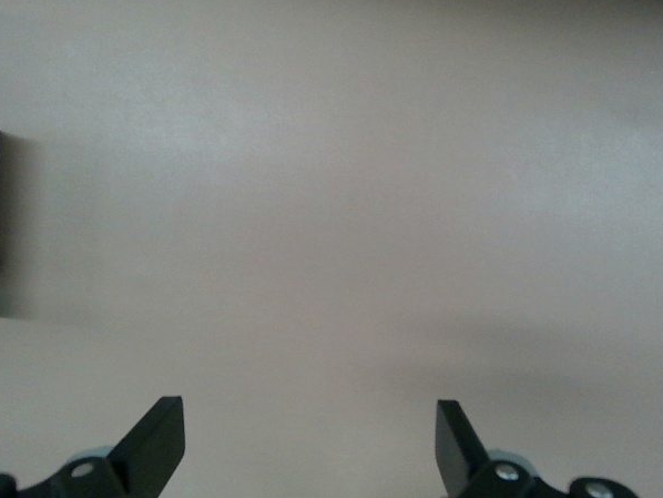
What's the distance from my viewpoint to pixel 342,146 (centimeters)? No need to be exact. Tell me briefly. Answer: The depth at pixel 342,146 is 57 centimeters.
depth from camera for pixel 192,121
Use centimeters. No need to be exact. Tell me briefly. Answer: Pixel 192,121 has a depth from the camera of 58 centimeters.
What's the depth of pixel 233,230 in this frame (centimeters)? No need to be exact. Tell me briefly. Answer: Looking through the camera, pixel 233,230 is about 59 centimeters away.
